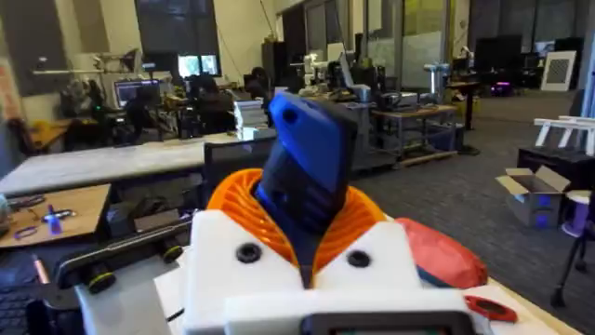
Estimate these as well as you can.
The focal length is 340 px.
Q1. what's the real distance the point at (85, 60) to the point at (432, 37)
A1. 17.4 feet

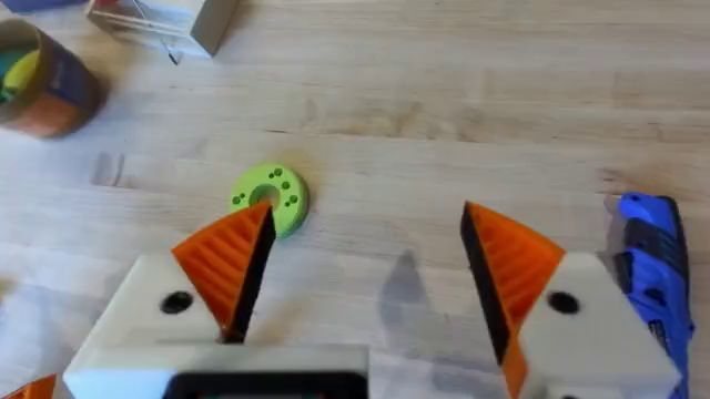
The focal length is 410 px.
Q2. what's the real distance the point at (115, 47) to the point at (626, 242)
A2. 2.3 feet

